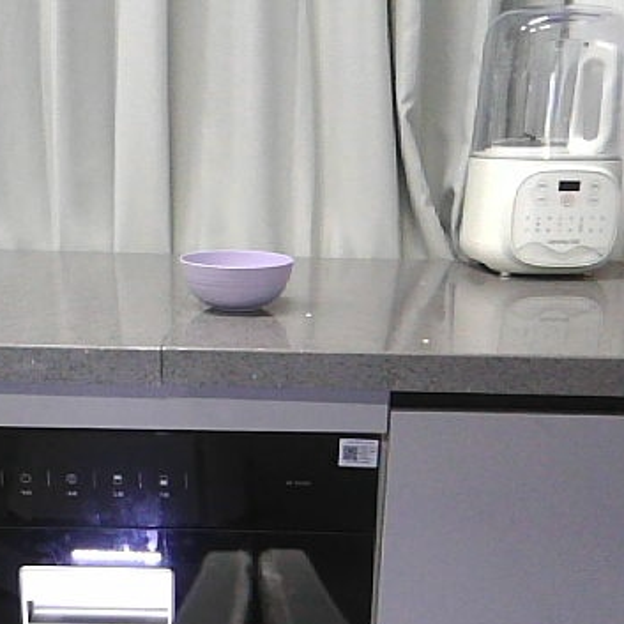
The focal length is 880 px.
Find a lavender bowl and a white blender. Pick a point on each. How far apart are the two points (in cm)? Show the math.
Lavender bowl: at (232, 281), depth ≈ 97.9 cm
White blender: at (543, 172), depth ≈ 122.4 cm
Gap in the image plane ≈ 45.9 cm
Depth gap = 122.4 - 97.9 = 24.5 cm
Straight-line distance = √(gap in the image plane² + depth gap²) = √(45.9² + 24.5²) = 52.0 cm
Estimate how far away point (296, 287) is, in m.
1.19
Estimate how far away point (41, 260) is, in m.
1.36
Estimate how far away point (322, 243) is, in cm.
148.8
